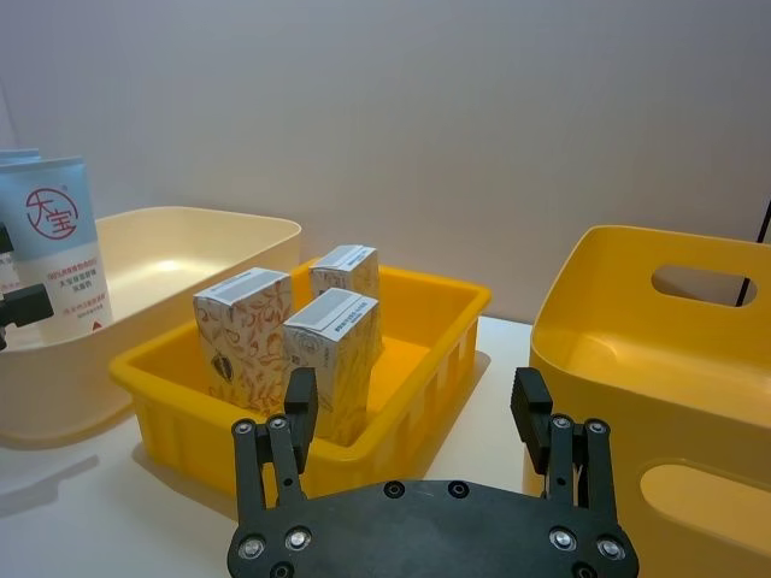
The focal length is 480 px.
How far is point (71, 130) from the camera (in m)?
0.682
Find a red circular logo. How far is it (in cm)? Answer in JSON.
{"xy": [52, 213], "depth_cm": 33.7}
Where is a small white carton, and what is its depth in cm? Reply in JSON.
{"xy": [330, 337], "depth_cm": 25.7}
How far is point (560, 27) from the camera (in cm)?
40.4
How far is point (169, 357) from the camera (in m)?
0.319
